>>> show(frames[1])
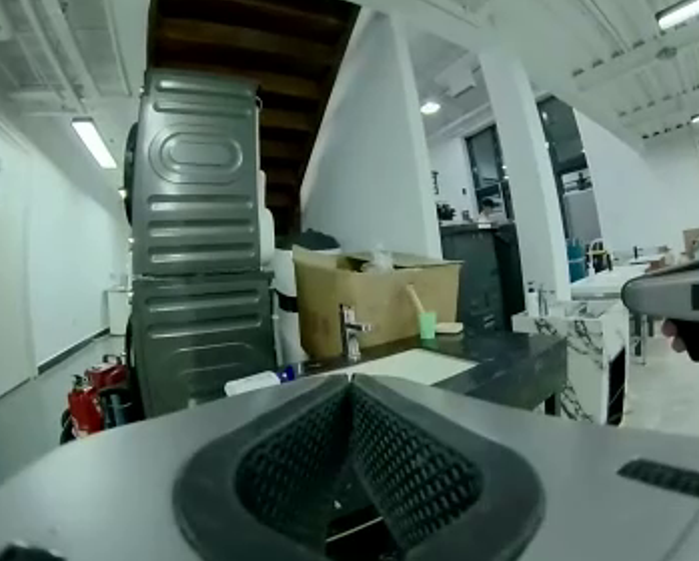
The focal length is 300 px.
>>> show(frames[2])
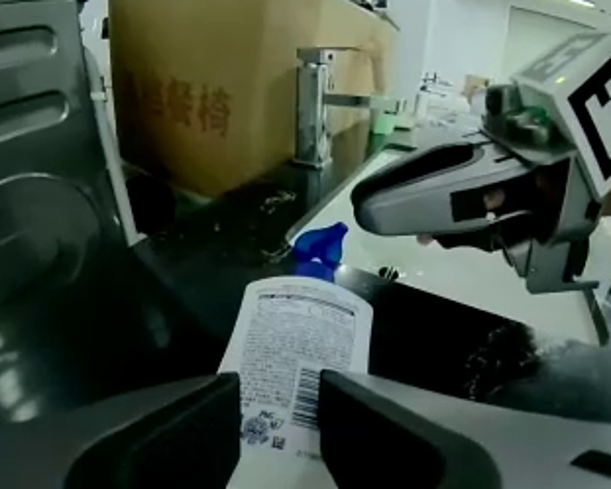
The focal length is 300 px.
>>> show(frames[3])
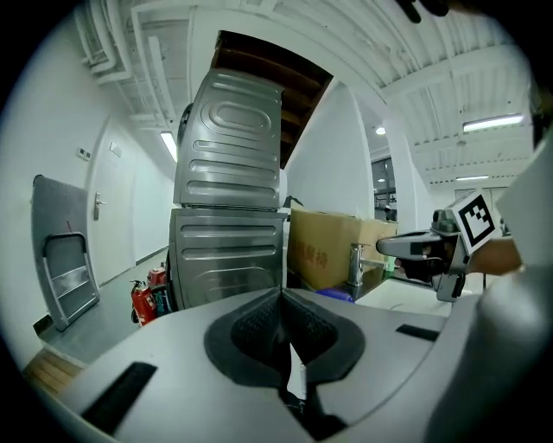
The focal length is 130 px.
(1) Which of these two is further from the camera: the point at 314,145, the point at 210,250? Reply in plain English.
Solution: It would be the point at 314,145.
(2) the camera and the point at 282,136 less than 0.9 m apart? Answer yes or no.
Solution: No
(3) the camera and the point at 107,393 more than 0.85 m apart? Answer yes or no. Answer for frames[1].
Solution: Yes
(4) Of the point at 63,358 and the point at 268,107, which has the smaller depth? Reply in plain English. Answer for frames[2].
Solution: The point at 63,358.
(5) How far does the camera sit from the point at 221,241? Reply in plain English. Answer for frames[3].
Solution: 0.52 m or so.
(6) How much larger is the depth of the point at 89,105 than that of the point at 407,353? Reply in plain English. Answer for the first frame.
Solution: Something like 0.85 m.
